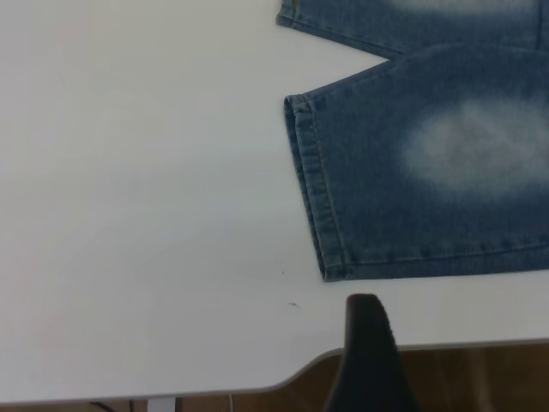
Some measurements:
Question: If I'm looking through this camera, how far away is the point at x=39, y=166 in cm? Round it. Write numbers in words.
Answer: Forty-four centimetres.

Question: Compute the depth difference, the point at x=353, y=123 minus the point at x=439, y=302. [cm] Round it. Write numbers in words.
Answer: Six centimetres.

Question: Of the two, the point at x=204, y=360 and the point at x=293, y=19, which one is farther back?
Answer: The point at x=293, y=19.

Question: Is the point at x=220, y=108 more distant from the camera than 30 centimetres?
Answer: Yes.

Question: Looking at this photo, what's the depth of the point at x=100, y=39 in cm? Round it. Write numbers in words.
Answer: Forty-eight centimetres.

